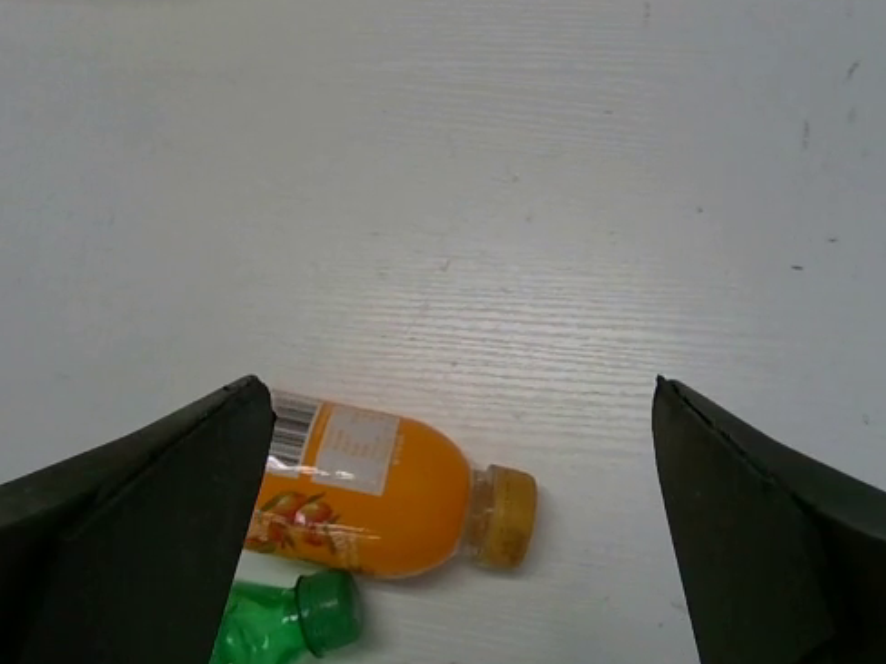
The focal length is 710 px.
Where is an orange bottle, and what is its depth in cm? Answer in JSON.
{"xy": [367, 492], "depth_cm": 26.4}
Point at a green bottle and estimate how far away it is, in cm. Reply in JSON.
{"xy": [275, 624], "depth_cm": 27.9}
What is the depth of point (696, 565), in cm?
11.9
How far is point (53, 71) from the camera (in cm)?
39.9
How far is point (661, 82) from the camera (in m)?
0.361
